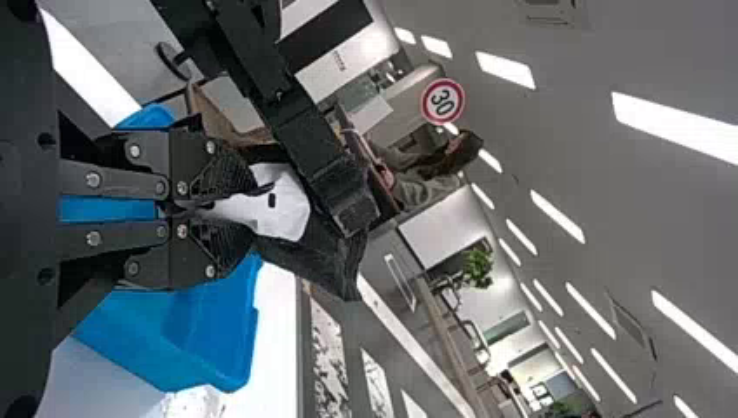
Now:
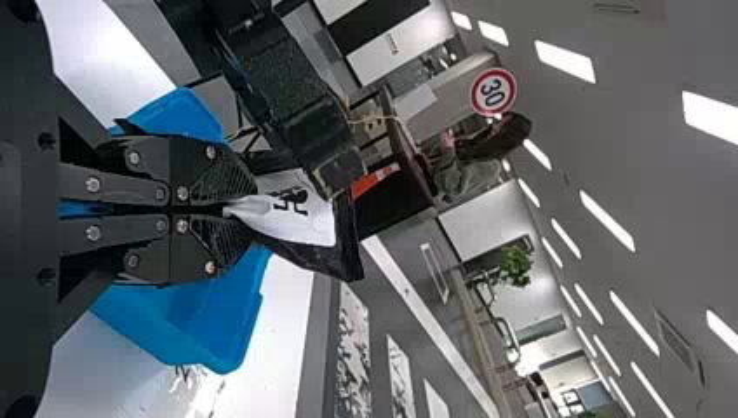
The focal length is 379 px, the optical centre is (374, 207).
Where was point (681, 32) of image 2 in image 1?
[605, 39]
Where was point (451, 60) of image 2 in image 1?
[397, 74]
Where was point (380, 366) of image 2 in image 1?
[357, 381]
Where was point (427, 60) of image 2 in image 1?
[374, 74]
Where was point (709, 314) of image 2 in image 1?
[653, 293]
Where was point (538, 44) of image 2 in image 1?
[479, 55]
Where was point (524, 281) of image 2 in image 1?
[487, 282]
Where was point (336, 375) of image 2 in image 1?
[315, 396]
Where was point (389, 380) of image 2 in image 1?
[367, 394]
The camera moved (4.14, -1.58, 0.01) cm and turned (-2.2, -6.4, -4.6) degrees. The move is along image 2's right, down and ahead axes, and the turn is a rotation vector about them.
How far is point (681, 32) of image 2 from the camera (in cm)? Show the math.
Match in image 1: (605, 39)
Lens distortion: small
Without the rotation = (605, 39) rotated by (2.2, 6.4, 4.6) degrees = (688, 29)
Disparity in x = 688 - 681 = 7 px, too small to triangulate
Depth: about 235.6 cm
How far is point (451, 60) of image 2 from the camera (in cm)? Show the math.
Match in image 1: (397, 74)
Lens distortion: small
Without the rotation = (397, 74) rotated by (2.2, 6.4, 4.6) degrees = (452, 59)
Disparity in x = 452 - 451 = 1 px, too small to triangulate
Depth: about 695.5 cm
